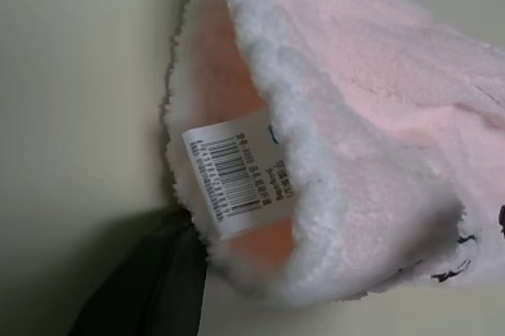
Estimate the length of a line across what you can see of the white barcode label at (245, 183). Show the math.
Actual span ≈ 2.5 cm
Opposite edges: (224, 123), (261, 226)
Span in pixels = √((261 − 224)² + (226 − 123)²) = 109 px
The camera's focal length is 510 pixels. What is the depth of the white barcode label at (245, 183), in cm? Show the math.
Distance = focal length × actual span ÷ span in pixels = 510 × 2.5 ÷ 109 = 11.7 cm
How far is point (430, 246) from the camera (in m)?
0.122
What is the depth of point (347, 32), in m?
0.141
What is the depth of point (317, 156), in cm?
10.3
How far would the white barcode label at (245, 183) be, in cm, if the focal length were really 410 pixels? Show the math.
Distance = focal length × actual span ÷ span in pixels = 410 × 2.5 ÷ 109 = 9.4 cm
